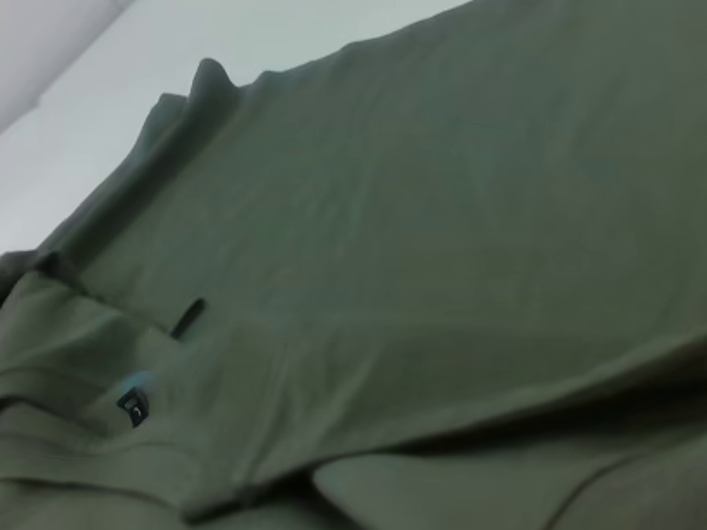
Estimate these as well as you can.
The range from the camera to the point at (674, 219) is 34.7 cm.
The camera sees the point at (309, 489) at a depth of 34.6 cm.
In this image, the depth of the point at (453, 465) is roughly 31.6 cm.
For the point at (499, 122) versus the point at (551, 305), closer to the camera is the point at (551, 305).
The point at (467, 404) has a depth from the camera of 33.1 cm.
